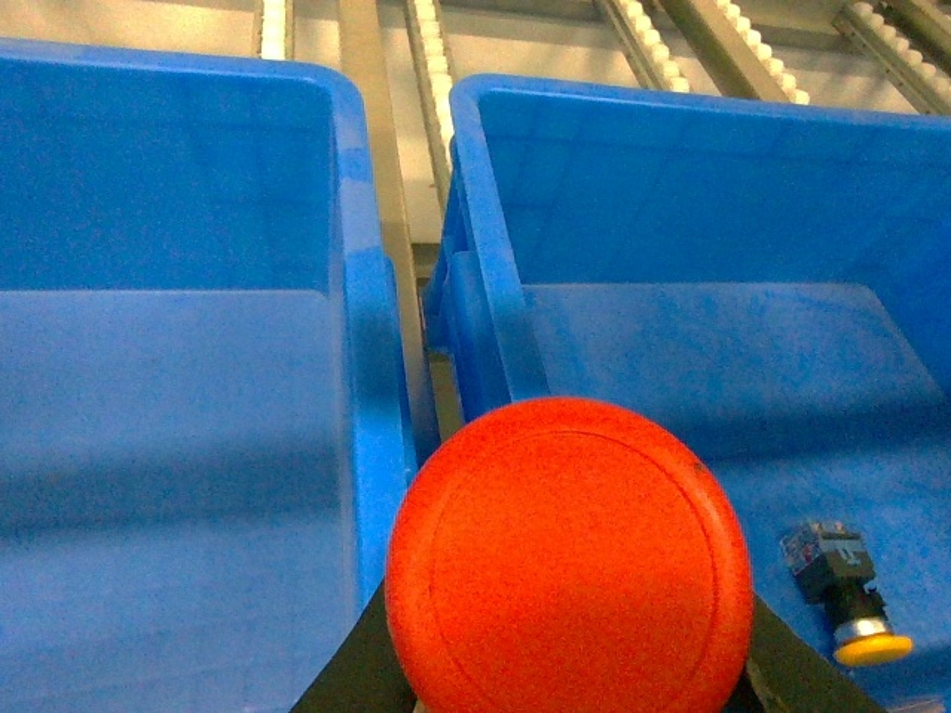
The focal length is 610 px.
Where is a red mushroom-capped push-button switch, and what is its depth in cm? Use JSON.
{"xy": [563, 557], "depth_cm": 6.4}
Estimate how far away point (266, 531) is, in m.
0.321
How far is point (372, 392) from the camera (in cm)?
20.0
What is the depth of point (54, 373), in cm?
34.5
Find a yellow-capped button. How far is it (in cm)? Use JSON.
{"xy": [850, 593], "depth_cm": 34.2}
